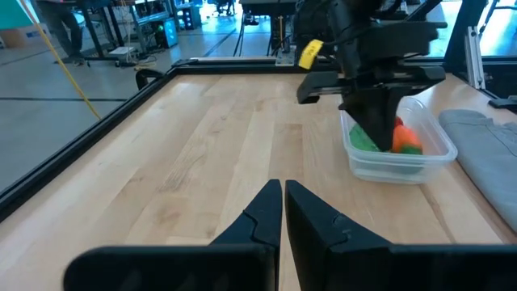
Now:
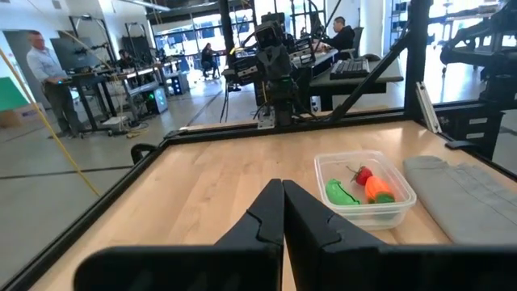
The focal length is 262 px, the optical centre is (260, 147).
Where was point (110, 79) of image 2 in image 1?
[117, 4]
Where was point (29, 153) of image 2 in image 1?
[36, 76]
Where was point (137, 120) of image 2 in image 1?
[145, 52]
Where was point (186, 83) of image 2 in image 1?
[198, 18]
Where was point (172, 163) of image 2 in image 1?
[180, 93]
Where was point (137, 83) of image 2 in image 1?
[146, 12]
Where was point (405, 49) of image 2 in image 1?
out of view
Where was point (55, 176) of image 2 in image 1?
[62, 102]
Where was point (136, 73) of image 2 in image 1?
[145, 0]
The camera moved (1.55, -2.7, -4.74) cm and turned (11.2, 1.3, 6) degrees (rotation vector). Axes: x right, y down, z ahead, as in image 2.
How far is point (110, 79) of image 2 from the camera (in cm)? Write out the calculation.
Same point in image 1: (117, 4)
Lens distortion: small
Corrected for the turn = (117, 4) rotated by (-11.2, -1.3, -6) degrees = (110, 78)
Parallax in y = 78 - 79 = -1 px, too small to triangulate
Depth ≈ 403.1 cm
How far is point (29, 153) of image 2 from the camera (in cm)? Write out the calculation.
Same point in image 1: (36, 76)
Lens distortion: small
Corrected for the turn = (36, 76) rotated by (-11.2, -1.3, -6) degrees = (28, 152)
Parallax in x = 28 - 29 = -1 px, too small to triangulate
Depth ≈ 379.3 cm
